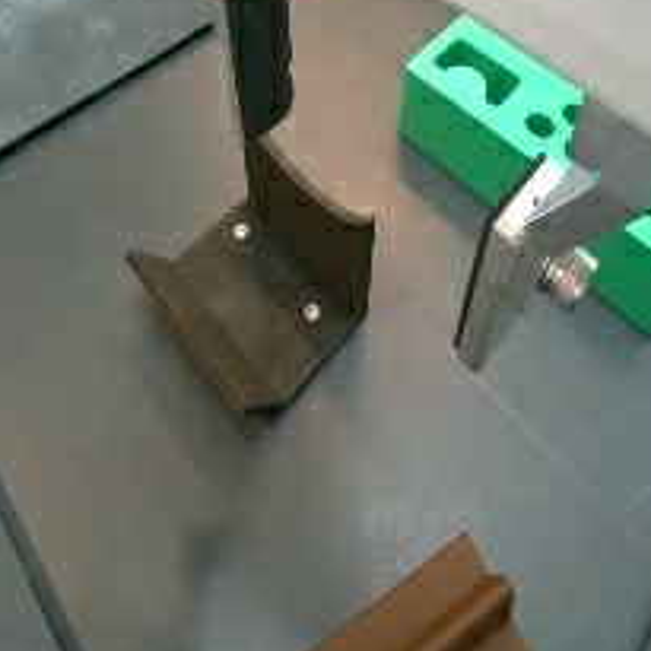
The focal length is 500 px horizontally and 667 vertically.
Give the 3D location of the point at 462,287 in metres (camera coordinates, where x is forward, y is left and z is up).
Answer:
(0.355, -0.099, 0.021)

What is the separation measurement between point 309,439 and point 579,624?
165 mm

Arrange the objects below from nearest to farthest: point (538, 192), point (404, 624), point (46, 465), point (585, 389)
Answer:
point (538, 192) < point (404, 624) < point (46, 465) < point (585, 389)

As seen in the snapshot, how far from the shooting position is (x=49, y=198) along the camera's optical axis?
0.391 meters

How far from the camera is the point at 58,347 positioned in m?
0.333

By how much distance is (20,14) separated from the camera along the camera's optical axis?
407 millimetres

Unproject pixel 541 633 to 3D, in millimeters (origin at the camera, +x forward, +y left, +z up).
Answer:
(258, -113, -121)

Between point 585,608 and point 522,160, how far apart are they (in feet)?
0.714

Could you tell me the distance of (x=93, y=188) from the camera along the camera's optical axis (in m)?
0.396

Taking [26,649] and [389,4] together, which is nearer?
[26,649]

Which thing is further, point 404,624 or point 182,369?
point 182,369

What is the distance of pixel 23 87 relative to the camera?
1.343 feet

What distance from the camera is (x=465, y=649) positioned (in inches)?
8.58

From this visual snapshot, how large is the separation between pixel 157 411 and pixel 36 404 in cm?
7.7

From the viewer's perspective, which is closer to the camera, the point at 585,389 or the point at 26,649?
the point at 26,649

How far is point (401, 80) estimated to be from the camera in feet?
1.496

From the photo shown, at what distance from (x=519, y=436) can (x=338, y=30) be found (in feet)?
1.143

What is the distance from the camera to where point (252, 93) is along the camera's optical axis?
0.158 metres

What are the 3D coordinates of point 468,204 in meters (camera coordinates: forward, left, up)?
(0.388, -0.113, 0.072)

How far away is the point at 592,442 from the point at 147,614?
268mm

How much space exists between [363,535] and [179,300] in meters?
0.156

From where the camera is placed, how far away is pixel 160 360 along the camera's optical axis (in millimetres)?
329

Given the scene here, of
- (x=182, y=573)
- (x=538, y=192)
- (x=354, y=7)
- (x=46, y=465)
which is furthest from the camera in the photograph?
(x=354, y=7)
